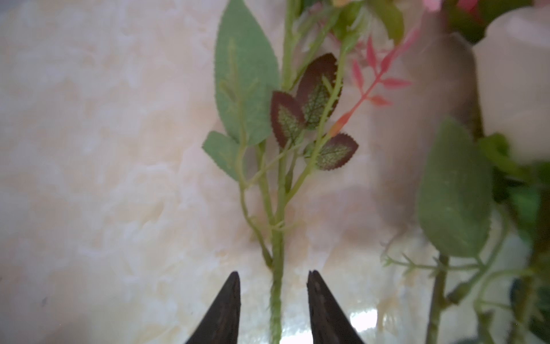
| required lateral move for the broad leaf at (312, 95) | Right. |
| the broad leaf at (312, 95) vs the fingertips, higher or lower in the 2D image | Higher. |
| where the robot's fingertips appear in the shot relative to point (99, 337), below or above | Above. |
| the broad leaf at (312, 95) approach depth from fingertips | 1.6 in. |
